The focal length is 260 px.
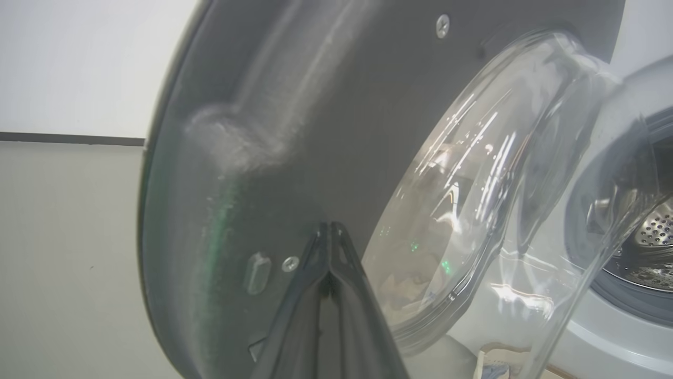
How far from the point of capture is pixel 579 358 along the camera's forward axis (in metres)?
0.426
